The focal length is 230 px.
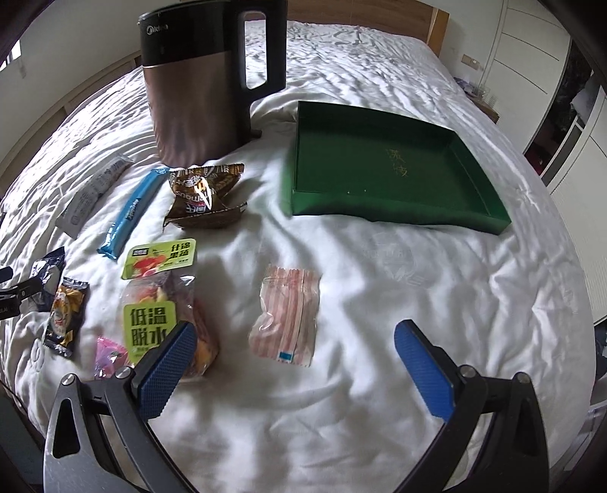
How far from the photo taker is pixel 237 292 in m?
0.185

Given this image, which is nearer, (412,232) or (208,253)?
(208,253)

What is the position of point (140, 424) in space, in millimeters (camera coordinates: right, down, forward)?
(-44, 48, 41)

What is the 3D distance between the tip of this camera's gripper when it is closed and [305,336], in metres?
0.051

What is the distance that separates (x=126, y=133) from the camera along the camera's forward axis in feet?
1.047

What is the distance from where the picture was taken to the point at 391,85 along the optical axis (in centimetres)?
47.4

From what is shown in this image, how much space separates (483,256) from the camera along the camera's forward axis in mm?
213

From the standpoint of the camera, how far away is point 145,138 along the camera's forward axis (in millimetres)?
308

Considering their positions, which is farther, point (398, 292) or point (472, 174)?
point (472, 174)

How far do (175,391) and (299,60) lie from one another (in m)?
0.834

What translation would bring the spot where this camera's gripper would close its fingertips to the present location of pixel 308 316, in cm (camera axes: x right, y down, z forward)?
(0.9, 1.2, 5.0)

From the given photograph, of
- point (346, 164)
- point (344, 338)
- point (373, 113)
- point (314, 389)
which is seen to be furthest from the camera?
point (373, 113)

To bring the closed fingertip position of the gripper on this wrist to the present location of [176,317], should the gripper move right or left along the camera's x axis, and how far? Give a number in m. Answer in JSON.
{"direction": "left", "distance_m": 0.077}

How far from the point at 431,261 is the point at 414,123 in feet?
0.897

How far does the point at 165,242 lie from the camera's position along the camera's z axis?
0.186m

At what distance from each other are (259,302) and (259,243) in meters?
0.055

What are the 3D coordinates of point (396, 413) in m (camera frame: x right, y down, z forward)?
(0.076, 0.120, 0.134)

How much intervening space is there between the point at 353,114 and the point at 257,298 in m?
0.321

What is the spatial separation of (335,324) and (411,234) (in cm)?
12.8

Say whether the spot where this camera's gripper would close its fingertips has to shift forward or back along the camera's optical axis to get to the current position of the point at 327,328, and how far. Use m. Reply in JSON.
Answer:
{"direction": "forward", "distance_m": 0.045}

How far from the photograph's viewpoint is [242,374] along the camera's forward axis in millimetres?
153

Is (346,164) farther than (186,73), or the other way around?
(346,164)

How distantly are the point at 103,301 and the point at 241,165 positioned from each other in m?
0.205

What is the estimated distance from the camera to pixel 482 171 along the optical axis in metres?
0.265

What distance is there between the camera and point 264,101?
1.166 ft

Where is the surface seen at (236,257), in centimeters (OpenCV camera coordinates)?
(-5.2, 0.3, 20.0)

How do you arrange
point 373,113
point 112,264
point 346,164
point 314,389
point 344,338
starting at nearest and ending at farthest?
point 314,389, point 344,338, point 112,264, point 346,164, point 373,113
